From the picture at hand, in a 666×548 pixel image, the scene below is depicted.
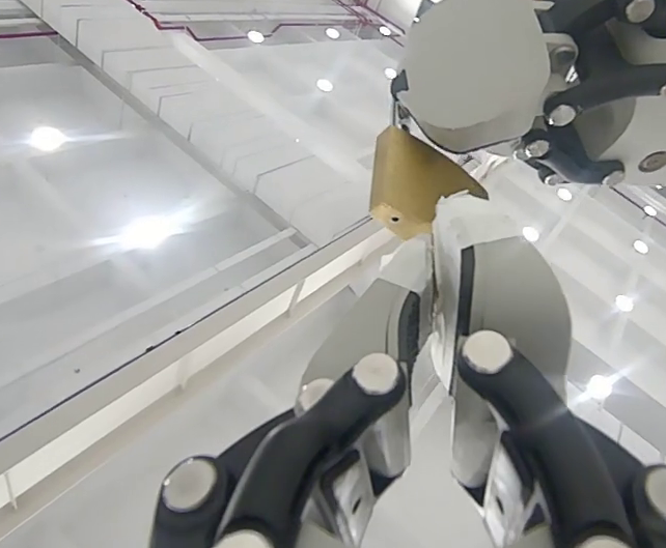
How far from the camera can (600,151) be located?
158 millimetres

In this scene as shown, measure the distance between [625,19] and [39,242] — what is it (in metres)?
3.899

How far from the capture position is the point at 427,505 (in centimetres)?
288.9

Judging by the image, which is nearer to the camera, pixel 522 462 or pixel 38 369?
pixel 522 462

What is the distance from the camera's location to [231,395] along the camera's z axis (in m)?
3.336

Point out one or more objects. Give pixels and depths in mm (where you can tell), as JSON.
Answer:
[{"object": "key", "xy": [432, 255]}, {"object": "brass lock", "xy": [409, 178], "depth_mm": 150}]

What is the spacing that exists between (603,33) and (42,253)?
3.845 meters

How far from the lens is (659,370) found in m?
4.489

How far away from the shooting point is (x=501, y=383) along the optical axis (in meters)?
0.079

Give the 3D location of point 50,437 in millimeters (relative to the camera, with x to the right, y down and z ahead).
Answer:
(-1379, 804, 2738)

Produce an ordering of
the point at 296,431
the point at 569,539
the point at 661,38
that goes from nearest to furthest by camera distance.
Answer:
1. the point at 569,539
2. the point at 296,431
3. the point at 661,38

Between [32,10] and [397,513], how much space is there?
5.197 metres

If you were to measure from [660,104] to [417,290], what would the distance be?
10.7 centimetres

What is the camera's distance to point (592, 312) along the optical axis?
473.3 centimetres

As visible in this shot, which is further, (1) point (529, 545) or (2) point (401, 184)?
(2) point (401, 184)

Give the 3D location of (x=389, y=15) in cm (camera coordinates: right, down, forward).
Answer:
(88.4, -380.2, 685.7)

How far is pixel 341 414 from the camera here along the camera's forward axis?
82 millimetres

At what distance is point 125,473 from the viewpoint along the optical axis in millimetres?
2929
